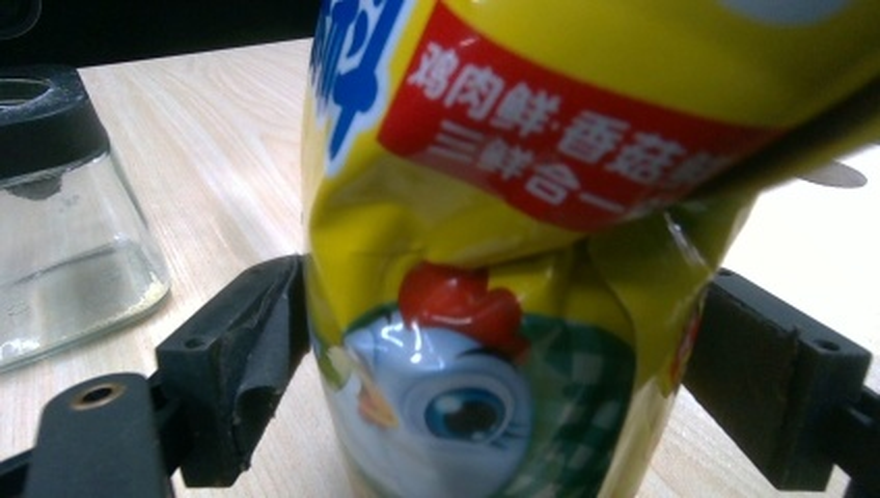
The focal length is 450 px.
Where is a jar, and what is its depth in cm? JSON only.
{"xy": [63, 239], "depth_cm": 14.7}
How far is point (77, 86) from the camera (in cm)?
15.2
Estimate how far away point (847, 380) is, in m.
0.062
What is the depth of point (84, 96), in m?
0.144
